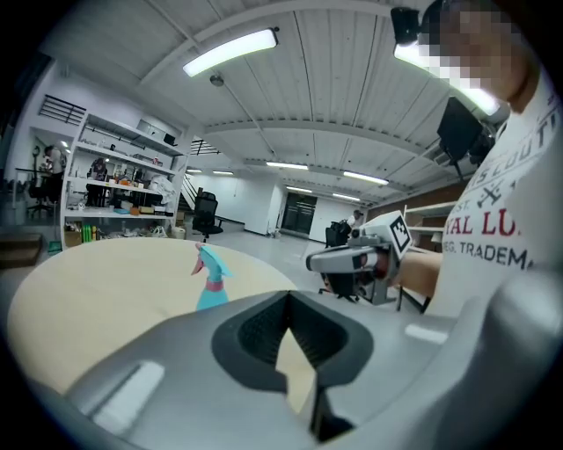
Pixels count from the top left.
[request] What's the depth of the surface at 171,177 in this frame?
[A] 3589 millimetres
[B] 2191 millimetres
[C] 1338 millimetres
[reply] [B] 2191 millimetres
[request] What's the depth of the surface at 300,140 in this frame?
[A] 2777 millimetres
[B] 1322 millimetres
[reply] [A] 2777 millimetres
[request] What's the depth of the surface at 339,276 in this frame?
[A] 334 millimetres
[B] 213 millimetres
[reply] [B] 213 millimetres
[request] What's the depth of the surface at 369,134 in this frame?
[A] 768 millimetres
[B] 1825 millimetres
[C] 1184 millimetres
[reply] [B] 1825 millimetres
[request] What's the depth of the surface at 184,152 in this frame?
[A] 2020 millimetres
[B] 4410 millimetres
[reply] [A] 2020 millimetres
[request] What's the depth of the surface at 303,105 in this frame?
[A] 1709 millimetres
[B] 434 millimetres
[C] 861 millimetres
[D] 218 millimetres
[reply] [A] 1709 millimetres
